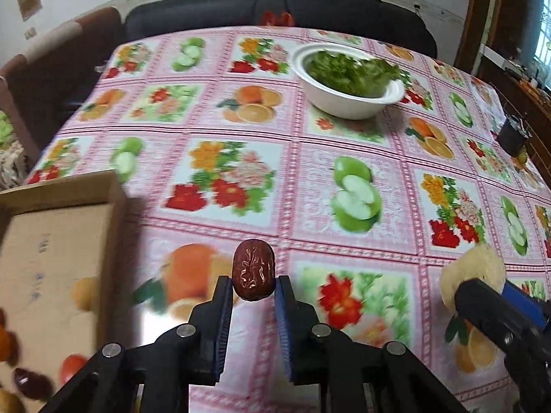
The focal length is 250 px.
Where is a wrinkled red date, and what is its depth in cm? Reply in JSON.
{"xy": [253, 274], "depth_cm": 12.1}
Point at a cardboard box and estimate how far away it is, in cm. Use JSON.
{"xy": [116, 213], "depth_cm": 18.0}
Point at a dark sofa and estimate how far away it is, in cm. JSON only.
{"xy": [265, 16], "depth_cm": 92.7}
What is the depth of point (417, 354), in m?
0.134
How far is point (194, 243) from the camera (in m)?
0.193
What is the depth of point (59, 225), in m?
0.198
